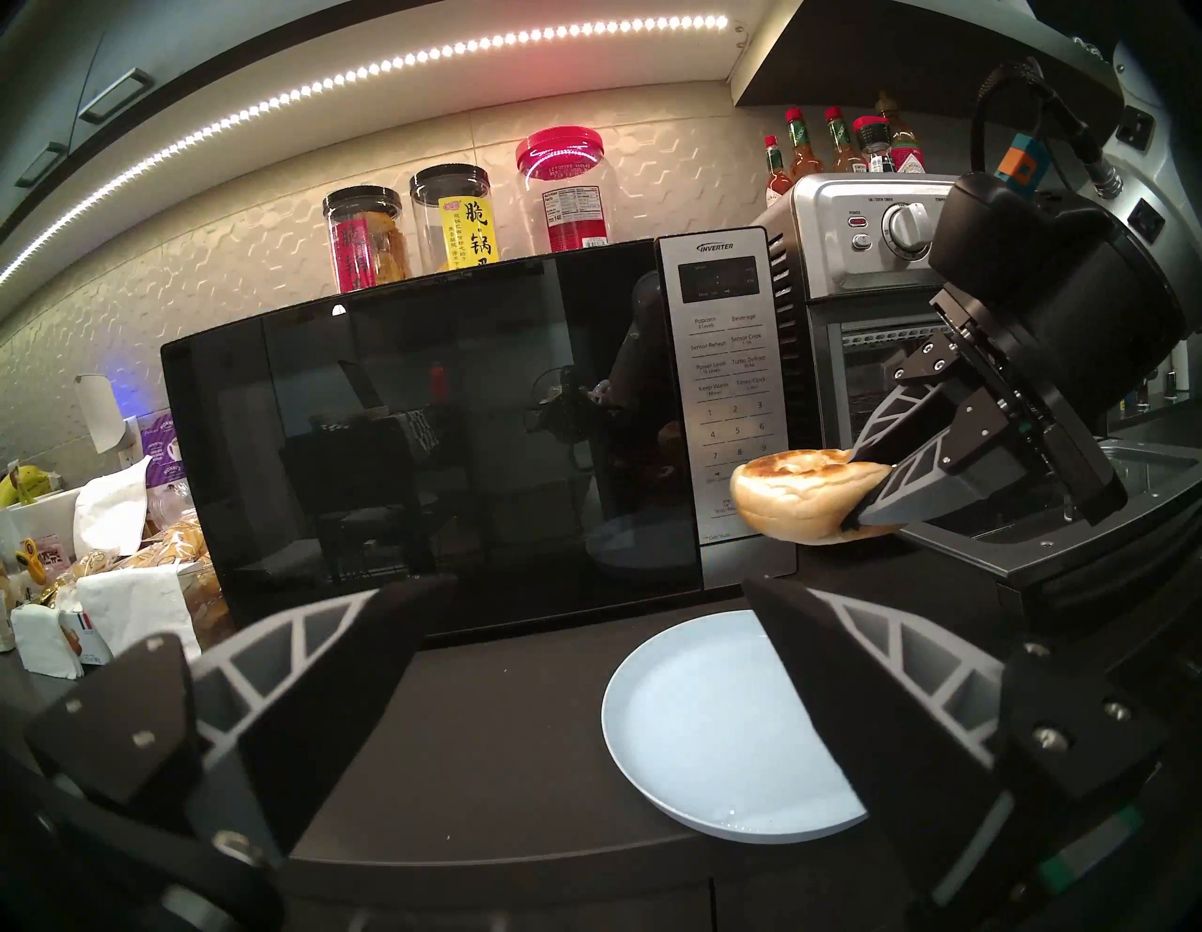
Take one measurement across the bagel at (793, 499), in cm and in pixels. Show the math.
Physical size ≈ 6.6 cm
Edges: (737, 507), (872, 488)
Size in the image = √((872 − 737)² + (507 − 488)²) = 136 px
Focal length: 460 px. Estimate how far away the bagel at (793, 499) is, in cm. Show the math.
Depth = focal length × physical size / size in the image = 460 × 6.6 / 136 = 22.3 cm
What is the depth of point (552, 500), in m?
0.367
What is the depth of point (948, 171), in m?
0.700
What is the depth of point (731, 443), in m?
0.365
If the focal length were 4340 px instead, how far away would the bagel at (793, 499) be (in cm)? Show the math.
Depth = focal length × physical size / size in the image = 4340 × 6.6 / 136 = 210.6 cm
